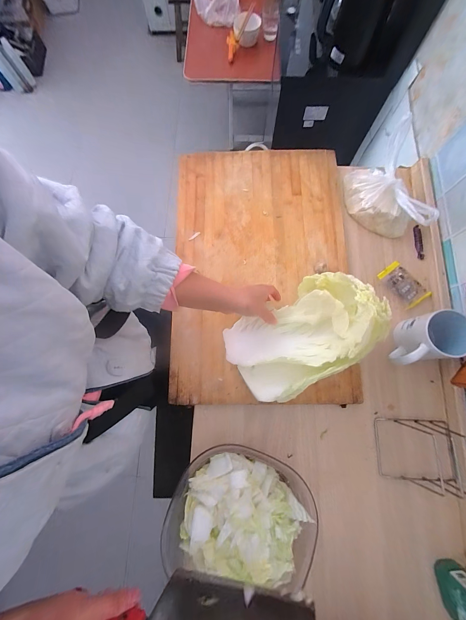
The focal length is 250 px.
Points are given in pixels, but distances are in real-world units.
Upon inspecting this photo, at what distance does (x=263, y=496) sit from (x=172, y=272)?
0.36 m

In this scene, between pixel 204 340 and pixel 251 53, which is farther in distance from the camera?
pixel 251 53

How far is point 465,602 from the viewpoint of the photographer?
0.35 metres

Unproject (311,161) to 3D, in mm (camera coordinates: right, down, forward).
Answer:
(183, -346, 572)

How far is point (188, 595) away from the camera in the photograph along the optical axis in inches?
10.84

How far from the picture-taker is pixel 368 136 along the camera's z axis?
81.3cm

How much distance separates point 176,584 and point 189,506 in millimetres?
105

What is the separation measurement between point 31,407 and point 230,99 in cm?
195.4

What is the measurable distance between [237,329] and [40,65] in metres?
2.41

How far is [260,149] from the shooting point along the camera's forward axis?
575mm

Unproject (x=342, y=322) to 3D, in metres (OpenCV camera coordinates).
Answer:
(0.187, 0.021, 0.422)

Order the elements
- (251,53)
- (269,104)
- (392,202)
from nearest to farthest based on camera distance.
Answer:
1. (392,202)
2. (251,53)
3. (269,104)

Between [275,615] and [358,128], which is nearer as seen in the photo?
[275,615]

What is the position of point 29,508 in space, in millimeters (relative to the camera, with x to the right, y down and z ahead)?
(-146, 142, 177)

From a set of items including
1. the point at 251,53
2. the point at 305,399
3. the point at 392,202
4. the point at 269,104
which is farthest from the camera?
the point at 269,104

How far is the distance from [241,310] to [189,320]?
15.2 cm

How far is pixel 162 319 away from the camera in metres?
0.91

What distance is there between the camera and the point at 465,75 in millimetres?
481

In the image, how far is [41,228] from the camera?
7.44 inches

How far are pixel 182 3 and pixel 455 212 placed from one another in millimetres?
1908

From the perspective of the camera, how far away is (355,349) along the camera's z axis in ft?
1.14

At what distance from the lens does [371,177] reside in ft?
1.69

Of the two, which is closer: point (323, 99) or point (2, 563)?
point (2, 563)
